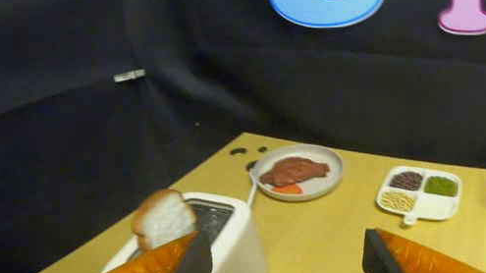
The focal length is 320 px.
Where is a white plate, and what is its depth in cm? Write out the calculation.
Pixel: (316, 187)
Endpoints: (250, 172), (342, 172)
Apparent size = 342 - 250 = 92 px
Real size ≈ 20.8 cm
Depth = focal length · real size / apparent size = 320 · 20.8 / 92 = 72.3 cm
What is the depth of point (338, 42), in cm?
73.2
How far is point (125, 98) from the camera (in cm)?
89.8
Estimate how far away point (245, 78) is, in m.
0.899
